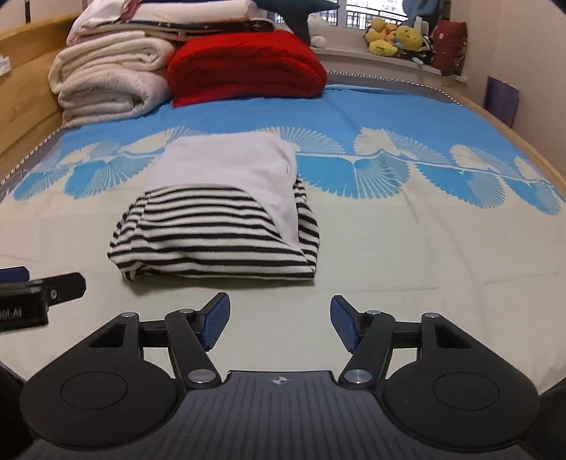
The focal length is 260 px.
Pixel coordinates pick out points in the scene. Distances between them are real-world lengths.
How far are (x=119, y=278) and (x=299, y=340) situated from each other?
0.262 m

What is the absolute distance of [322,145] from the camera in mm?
588

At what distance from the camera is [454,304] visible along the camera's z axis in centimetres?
28.8

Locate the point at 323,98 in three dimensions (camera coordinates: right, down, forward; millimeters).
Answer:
(155, -505, 865)

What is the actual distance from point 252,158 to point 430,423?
1.268 ft

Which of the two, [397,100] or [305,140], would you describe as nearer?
[305,140]

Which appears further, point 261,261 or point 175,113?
point 175,113

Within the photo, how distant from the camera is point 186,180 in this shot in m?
0.345

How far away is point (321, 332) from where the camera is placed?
10.80 inches

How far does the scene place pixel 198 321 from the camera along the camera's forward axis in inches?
3.56

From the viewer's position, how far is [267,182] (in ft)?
1.184

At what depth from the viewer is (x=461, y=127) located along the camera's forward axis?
755mm

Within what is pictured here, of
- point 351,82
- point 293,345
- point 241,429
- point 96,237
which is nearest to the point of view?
point 241,429

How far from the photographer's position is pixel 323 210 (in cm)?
42.3

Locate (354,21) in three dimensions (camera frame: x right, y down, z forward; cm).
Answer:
(59.8, -175.1, 156.4)

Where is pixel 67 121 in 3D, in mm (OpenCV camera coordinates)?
(-950, -513, 804)

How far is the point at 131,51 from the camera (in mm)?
697

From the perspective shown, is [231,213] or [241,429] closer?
[241,429]

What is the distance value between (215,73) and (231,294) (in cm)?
80.1

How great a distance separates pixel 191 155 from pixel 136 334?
1.178 feet

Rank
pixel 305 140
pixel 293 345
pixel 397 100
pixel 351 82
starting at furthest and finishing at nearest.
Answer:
1. pixel 351 82
2. pixel 397 100
3. pixel 305 140
4. pixel 293 345

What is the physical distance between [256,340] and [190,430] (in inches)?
9.53

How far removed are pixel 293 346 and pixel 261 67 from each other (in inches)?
33.57
